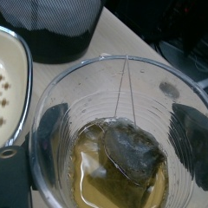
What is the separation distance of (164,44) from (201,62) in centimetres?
44.0

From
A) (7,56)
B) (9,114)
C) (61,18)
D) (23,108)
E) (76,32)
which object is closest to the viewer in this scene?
(23,108)

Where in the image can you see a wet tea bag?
[132,158]

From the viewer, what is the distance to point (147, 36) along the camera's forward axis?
185.1 centimetres

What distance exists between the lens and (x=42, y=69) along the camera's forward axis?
33.8 centimetres

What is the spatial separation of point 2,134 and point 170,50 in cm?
204.0

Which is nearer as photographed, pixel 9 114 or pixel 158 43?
pixel 9 114

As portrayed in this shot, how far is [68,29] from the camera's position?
31.2 centimetres

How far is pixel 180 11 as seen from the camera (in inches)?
76.42

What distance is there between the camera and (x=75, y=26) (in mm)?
314

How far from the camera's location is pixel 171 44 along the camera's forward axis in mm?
2047

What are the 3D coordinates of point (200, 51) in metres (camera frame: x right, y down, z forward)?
(1.094, -0.594, 2.127)

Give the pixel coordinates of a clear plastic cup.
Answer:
(101,87)

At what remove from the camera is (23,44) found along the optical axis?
0.550ft

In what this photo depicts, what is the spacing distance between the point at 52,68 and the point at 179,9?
2007 mm

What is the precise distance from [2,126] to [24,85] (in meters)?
0.035

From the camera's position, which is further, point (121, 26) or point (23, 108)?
point (121, 26)

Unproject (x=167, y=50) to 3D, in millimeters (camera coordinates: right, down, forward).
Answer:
(651, -545, 1924)

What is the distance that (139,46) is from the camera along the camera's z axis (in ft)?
1.650
